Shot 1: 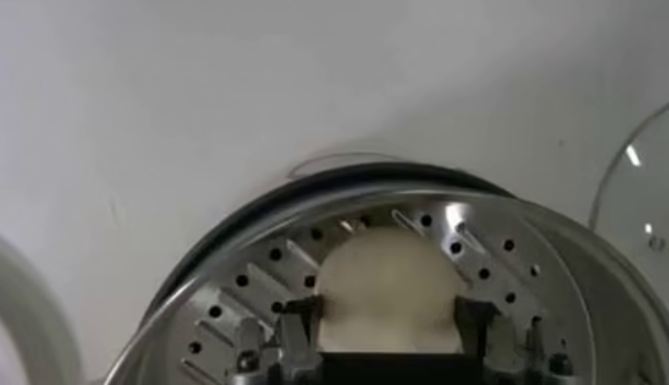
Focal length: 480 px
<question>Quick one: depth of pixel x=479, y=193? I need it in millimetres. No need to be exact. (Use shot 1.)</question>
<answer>around 220 mm</answer>
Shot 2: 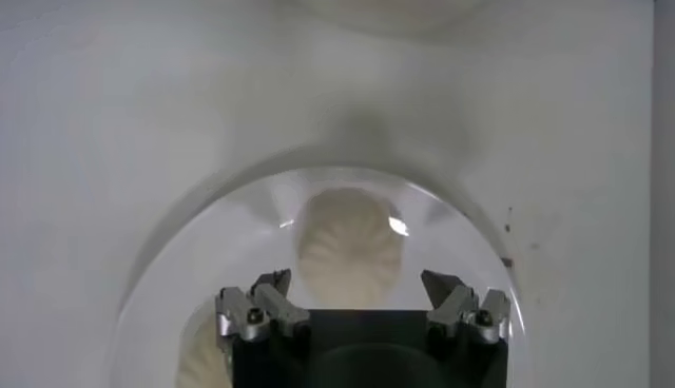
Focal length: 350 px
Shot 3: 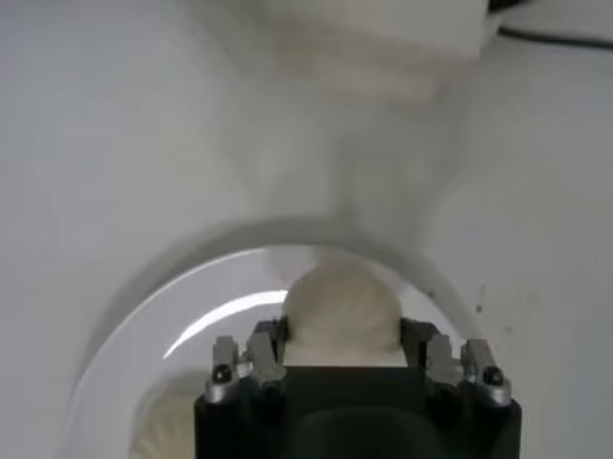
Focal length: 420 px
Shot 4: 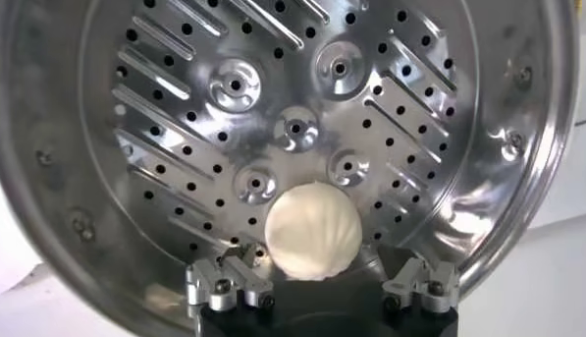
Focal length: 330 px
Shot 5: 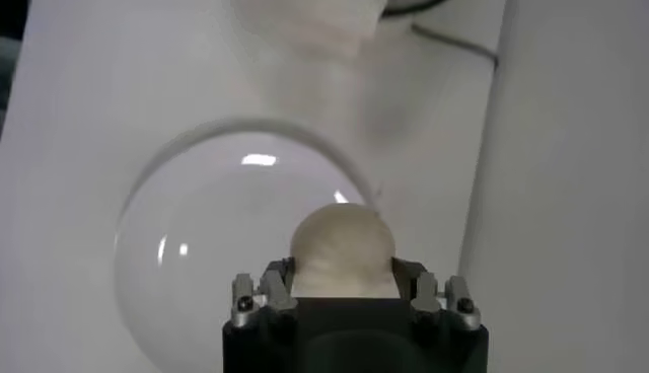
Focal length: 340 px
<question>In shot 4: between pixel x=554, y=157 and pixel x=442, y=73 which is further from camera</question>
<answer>pixel x=442, y=73</answer>
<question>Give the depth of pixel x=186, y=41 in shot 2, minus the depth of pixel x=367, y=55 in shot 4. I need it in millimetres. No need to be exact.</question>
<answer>46 mm</answer>
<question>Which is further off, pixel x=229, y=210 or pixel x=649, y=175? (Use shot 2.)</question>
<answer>pixel x=649, y=175</answer>
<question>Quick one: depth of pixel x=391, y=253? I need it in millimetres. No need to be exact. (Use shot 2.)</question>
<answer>around 255 mm</answer>
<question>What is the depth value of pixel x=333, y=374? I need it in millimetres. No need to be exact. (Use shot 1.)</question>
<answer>around 159 mm</answer>
